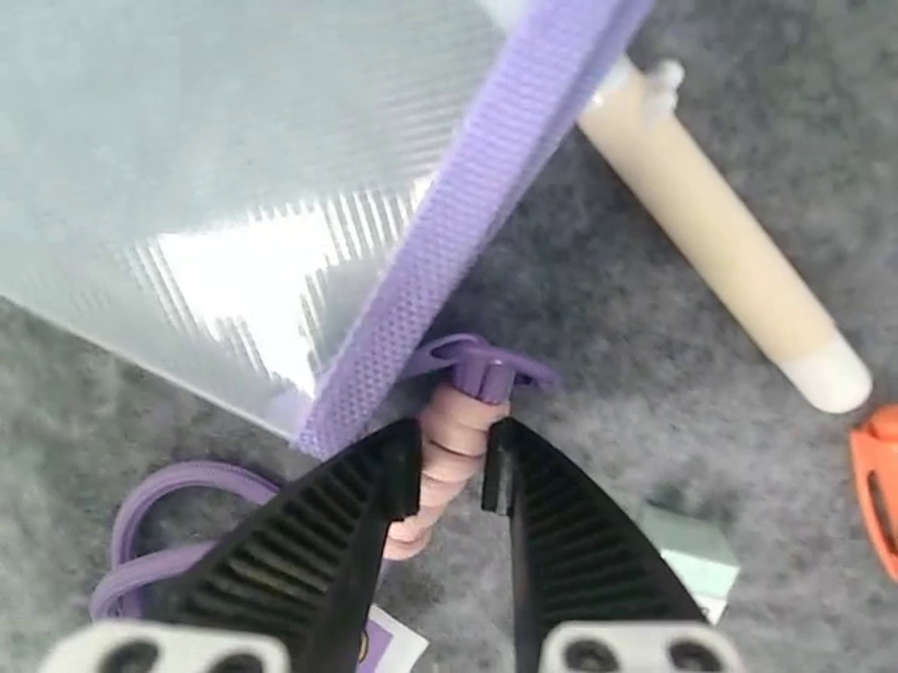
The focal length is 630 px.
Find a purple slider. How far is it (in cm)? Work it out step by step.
Position in the image: (484, 372)
Opposite edges: (472, 397), (489, 343)
Size in the image = √((489 - 472)² + (397 - 343)²) = 57 px
Real size ≈ 1.1 cm
Depth = focal length · real size / size in the image = 630 · 1.1 / 57 = 12.2 cm
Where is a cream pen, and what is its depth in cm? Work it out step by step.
Position in the image: (716, 239)
Opposite edges: (610, 71), (867, 397)
Size in the image = √((867 - 610)² + (397 - 71)²) = 415 px
Real size ≈ 7.5 cm
Depth = focal length · real size / size in the image = 630 · 7.5 / 415 = 11.4 cm
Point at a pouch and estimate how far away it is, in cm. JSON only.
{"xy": [211, 168], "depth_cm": 11.9}
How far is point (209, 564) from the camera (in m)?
0.087
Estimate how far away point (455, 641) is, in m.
0.147
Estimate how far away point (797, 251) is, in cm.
11.5
